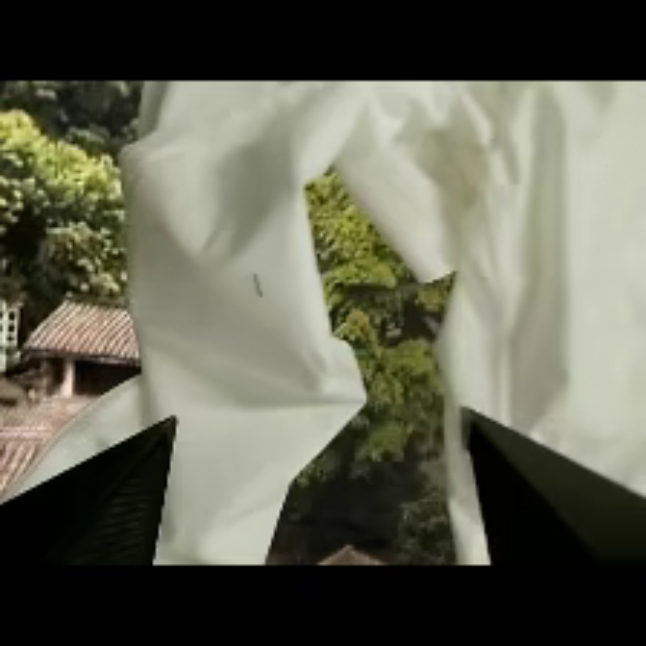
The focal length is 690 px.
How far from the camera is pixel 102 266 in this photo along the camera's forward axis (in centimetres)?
27.1

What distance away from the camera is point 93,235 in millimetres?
268

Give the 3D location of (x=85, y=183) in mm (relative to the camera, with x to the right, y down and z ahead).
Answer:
(-83, -58, 267)

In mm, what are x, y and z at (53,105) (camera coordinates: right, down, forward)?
(-93, -87, 262)

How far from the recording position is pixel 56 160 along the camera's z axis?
0.264m

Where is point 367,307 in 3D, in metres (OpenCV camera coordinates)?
(0.029, -0.012, 0.299)

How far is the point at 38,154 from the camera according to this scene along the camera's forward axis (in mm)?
261

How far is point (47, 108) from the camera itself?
25.9cm

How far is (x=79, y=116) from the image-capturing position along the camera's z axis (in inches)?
10.44

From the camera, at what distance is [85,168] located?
0.267 meters

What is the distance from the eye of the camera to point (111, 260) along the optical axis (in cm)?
27.2

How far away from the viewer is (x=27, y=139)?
258 mm
